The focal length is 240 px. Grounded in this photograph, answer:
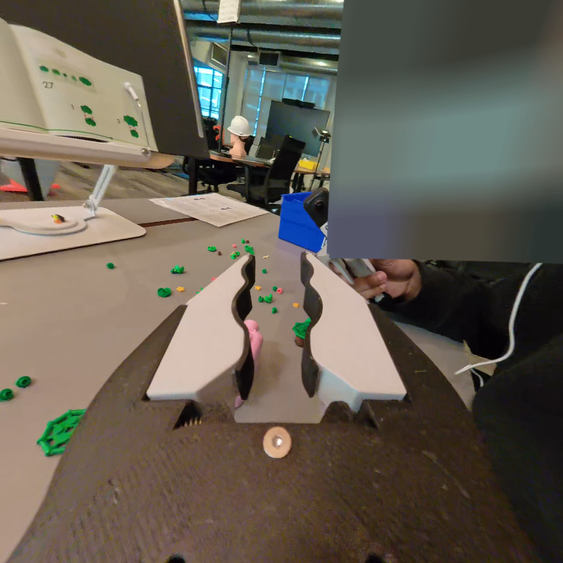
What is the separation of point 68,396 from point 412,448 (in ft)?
0.75

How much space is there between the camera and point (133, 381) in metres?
0.07

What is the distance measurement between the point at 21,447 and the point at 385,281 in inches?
13.93

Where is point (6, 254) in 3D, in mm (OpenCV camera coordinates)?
(-334, -33, 288)

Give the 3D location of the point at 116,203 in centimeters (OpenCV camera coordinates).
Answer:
(-37.5, -17.9, 53.8)

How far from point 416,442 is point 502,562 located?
0.74 inches

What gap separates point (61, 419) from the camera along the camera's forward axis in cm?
15.8

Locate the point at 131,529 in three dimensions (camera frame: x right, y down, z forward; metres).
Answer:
(-0.025, 0.041, 0.039)

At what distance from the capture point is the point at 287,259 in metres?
0.49

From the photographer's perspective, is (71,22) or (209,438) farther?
(71,22)

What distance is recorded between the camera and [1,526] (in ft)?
0.39

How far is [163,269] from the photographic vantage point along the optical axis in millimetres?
348

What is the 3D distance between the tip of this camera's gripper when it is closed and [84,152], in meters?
0.32

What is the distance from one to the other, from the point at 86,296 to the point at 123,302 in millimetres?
37

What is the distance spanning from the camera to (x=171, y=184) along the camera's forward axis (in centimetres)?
374.1

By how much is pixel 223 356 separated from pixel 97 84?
0.42 meters

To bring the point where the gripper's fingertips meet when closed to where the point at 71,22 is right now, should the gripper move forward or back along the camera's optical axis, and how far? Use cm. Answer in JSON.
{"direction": "forward", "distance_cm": 12.7}

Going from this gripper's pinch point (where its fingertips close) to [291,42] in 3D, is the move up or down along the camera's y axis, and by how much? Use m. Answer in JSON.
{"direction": "up", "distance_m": 4.624}

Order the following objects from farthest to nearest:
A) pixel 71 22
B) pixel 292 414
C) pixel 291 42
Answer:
1. pixel 291 42
2. pixel 71 22
3. pixel 292 414

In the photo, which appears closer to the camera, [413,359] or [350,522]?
[350,522]

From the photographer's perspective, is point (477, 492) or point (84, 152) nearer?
point (477, 492)

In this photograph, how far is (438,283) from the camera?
0.34 meters

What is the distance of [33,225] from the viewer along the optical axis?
34.5 cm

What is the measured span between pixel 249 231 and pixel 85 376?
0.45 meters

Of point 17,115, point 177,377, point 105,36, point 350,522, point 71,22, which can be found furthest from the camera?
point 105,36

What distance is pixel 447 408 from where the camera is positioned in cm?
6.0

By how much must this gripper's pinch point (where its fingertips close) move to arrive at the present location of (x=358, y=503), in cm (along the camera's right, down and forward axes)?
(1.4, 5.4, -11.0)
